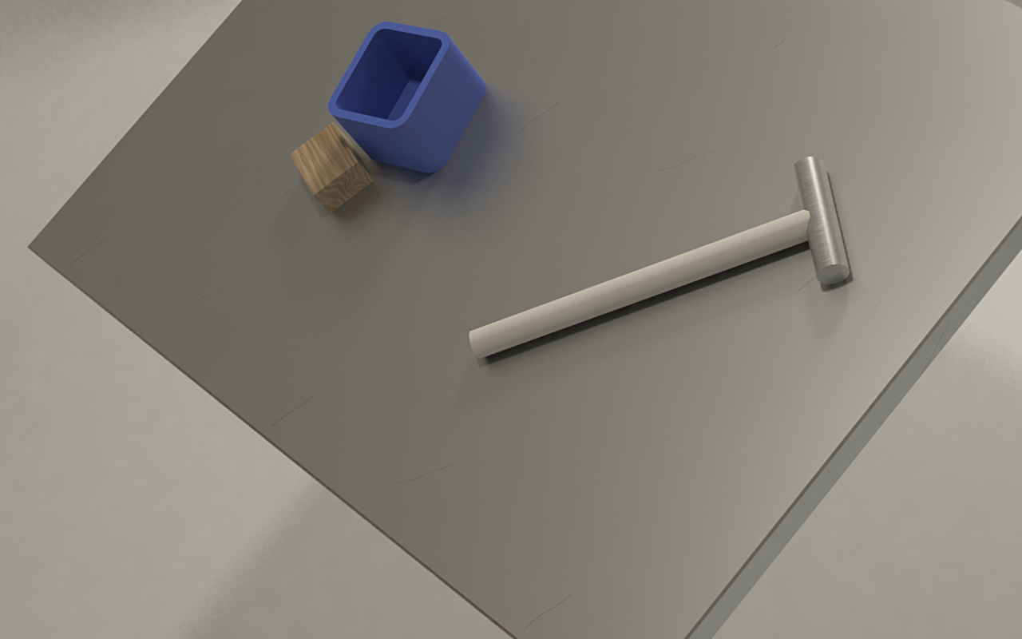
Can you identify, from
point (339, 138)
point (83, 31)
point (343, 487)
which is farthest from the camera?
point (83, 31)

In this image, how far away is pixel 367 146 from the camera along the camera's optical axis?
2.069m

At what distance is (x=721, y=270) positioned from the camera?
6.038 ft

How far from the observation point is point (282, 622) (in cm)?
288.4

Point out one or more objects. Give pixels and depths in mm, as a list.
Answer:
- block (331, 167): 2068 mm
- hammer (691, 267): 1839 mm

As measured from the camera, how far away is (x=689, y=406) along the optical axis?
180.0cm

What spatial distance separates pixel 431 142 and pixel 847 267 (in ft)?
1.427

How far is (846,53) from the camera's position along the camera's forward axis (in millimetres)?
1908

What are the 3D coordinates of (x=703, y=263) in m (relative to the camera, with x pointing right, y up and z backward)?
(0.157, 0.045, -1.836)

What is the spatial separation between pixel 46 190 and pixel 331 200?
5.061 ft

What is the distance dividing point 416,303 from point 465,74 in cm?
22.2

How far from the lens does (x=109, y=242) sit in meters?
2.199

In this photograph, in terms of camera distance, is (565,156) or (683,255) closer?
(683,255)

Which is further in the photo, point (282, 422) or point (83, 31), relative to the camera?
point (83, 31)

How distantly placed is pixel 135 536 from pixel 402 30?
1230mm

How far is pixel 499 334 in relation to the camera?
1893 mm

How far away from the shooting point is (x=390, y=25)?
2.066 metres

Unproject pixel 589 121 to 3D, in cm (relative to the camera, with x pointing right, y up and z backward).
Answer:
(7.0, 17.6, -200.0)
